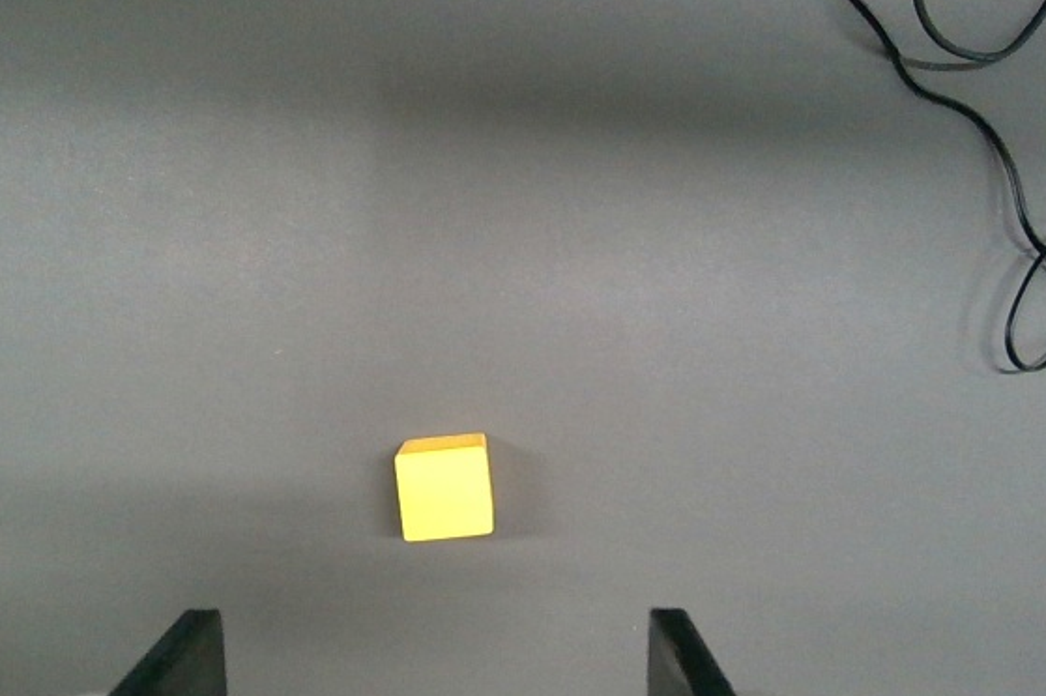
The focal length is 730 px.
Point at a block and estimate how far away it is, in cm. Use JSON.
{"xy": [446, 489], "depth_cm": 39.9}
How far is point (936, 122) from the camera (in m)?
0.427
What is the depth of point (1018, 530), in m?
0.442
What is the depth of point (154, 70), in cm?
43.6
